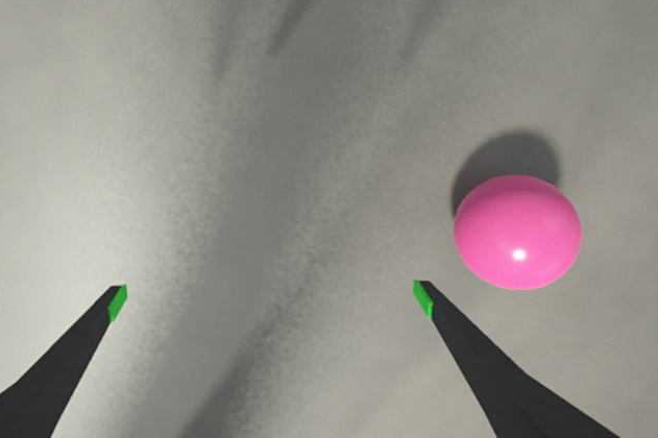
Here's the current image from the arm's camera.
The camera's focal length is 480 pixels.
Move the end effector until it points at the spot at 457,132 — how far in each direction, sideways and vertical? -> right: 10.0 centimetres / up: 3.1 centimetres
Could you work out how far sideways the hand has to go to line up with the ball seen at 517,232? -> right: 11.0 centimetres
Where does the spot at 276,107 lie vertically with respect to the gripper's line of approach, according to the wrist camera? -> up: 4.5 centimetres
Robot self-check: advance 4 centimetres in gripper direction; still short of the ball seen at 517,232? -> yes
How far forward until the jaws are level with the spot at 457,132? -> 11.6 centimetres
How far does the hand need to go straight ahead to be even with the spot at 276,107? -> 11.3 centimetres
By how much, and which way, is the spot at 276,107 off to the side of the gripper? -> right: 0.4 centimetres
